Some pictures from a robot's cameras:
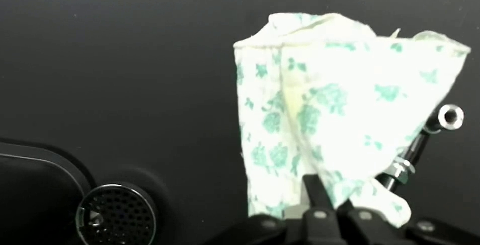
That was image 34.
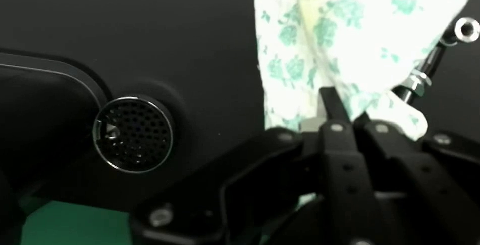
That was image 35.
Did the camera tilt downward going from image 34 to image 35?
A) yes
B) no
A)
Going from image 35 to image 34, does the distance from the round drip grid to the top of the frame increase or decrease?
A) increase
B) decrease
A)
